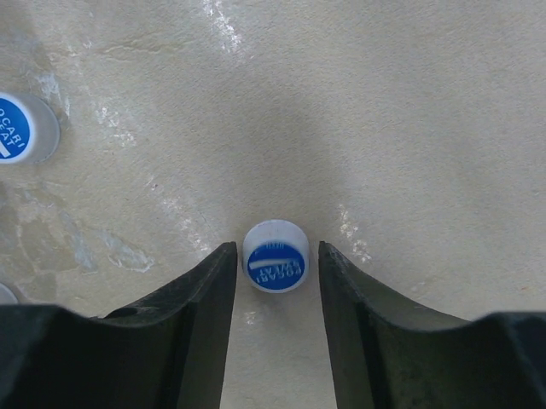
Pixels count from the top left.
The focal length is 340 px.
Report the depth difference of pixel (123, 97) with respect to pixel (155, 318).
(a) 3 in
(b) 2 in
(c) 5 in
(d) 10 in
(a) 3 in
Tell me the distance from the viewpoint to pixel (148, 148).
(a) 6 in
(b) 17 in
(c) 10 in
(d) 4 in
(a) 6 in
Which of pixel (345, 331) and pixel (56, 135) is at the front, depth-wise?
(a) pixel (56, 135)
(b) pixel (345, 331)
(b) pixel (345, 331)
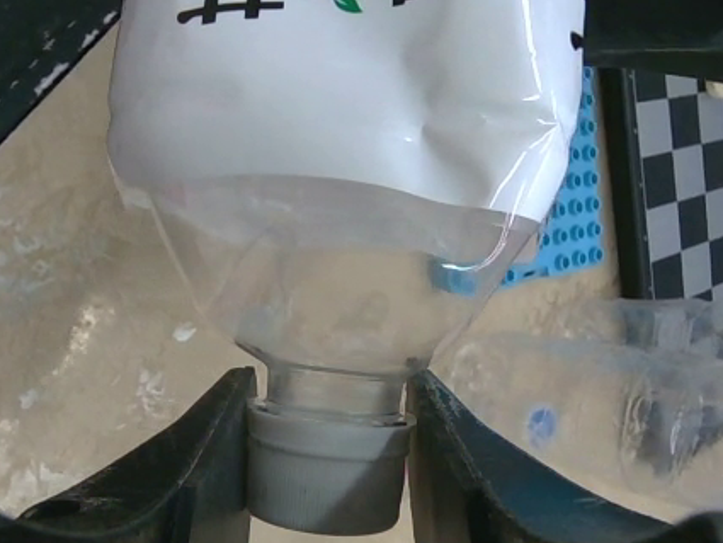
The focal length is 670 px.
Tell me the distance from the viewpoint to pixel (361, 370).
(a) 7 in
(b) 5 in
(b) 5 in
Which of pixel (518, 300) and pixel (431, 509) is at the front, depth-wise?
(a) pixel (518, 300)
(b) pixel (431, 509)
(b) pixel (431, 509)
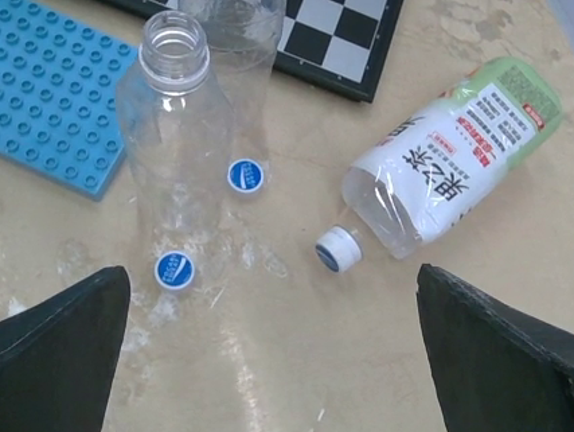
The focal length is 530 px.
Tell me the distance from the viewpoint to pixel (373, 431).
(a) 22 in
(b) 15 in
(b) 15 in
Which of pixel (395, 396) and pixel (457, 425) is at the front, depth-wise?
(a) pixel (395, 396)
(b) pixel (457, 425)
(b) pixel (457, 425)
